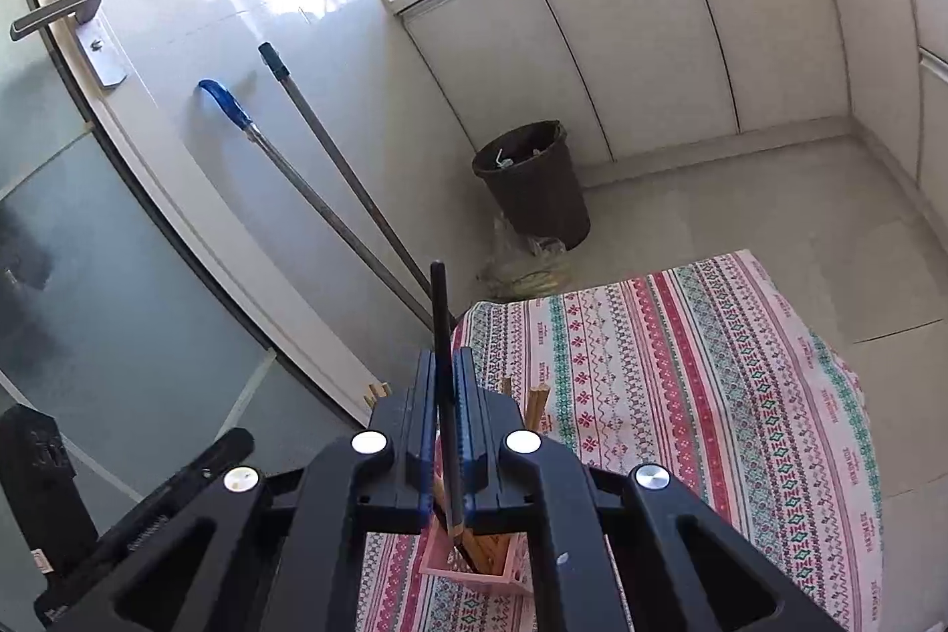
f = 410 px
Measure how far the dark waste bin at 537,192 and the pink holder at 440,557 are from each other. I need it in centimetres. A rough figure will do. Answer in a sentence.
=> The distance separating the dark waste bin at 537,192 and the pink holder at 440,557 is roughly 82 centimetres.
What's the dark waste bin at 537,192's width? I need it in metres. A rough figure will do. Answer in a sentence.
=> The dark waste bin at 537,192 has a width of 0.21 metres.
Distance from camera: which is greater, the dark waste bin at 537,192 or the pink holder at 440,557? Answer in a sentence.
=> Of the dark waste bin at 537,192 and the pink holder at 440,557, the camera is farther from the dark waste bin.
